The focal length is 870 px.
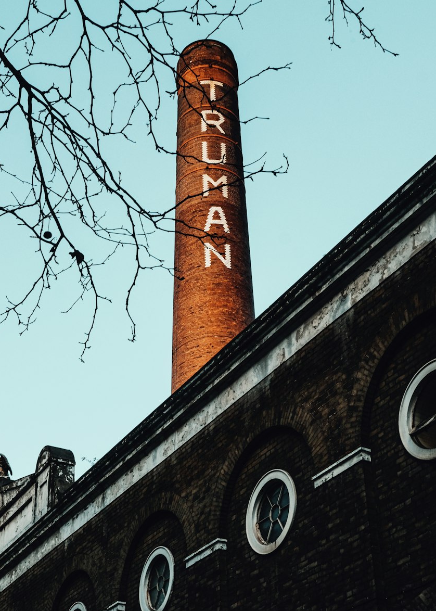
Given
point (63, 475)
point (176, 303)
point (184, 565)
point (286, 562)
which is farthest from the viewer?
point (176, 303)

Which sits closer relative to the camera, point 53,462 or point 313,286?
point 313,286

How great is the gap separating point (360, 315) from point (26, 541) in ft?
34.2

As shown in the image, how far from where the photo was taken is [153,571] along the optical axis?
13.6 metres

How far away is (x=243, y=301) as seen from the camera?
2173 cm

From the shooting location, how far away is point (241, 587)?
11353mm

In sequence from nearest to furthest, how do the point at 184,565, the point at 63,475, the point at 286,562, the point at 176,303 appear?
the point at 286,562, the point at 184,565, the point at 63,475, the point at 176,303

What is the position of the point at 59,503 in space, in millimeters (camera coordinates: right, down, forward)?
(-3086, 3846, 16868)

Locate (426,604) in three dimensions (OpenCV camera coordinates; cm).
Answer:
(206, 295, 848)

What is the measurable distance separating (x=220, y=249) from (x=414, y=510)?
43.4ft

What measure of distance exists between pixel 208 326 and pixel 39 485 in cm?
544

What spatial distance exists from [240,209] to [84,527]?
10610 millimetres

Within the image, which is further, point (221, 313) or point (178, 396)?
point (221, 313)

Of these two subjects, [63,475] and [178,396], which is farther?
[63,475]

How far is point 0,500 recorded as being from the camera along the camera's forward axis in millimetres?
21411

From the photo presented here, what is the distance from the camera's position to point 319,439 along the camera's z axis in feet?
34.9

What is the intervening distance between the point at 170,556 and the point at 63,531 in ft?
13.8

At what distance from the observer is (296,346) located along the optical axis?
38.2 feet

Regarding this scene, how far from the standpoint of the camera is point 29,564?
1769 centimetres

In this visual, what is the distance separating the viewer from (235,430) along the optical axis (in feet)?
40.6

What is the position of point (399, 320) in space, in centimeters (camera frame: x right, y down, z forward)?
(209, 18, 999)

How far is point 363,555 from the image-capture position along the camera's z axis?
9380 mm

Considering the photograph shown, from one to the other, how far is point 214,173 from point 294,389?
13265 mm
